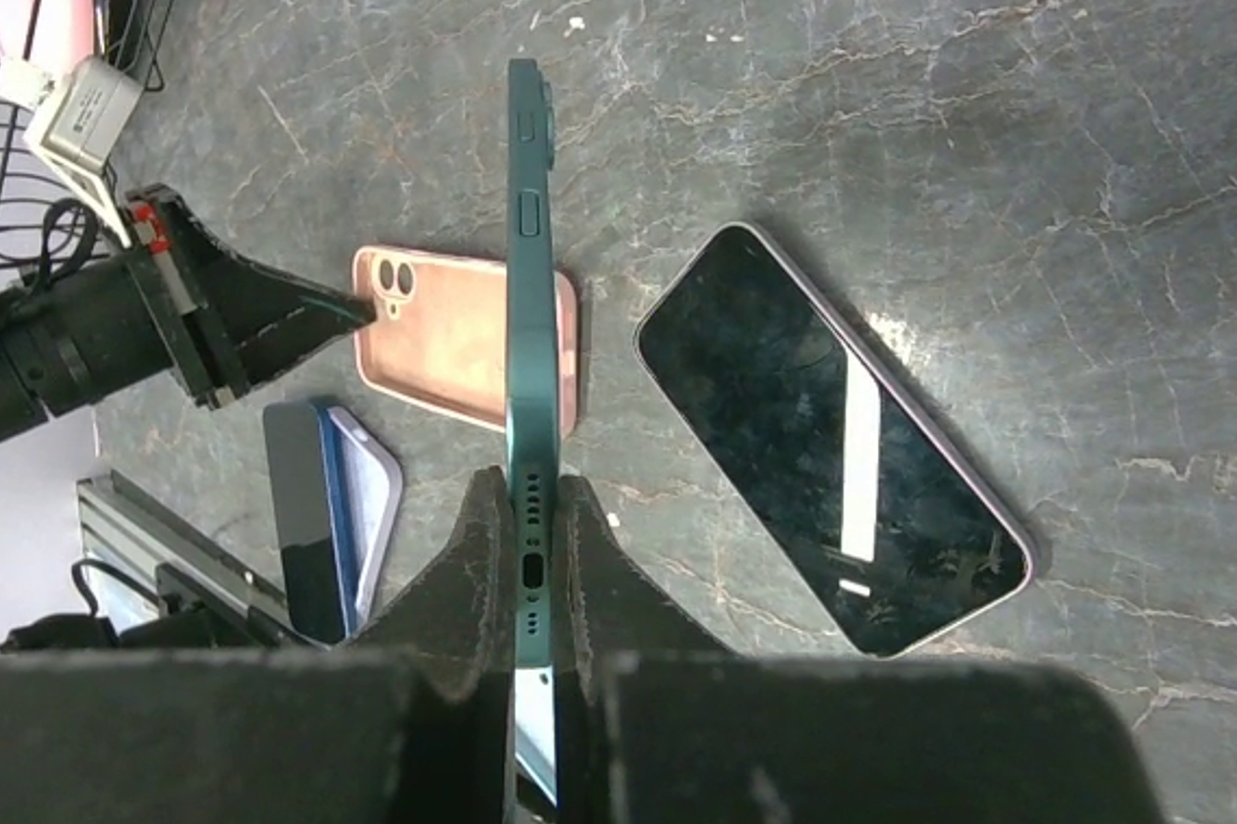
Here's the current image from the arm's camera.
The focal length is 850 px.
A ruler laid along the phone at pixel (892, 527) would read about 6 inches.
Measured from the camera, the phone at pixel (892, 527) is 11 inches away.
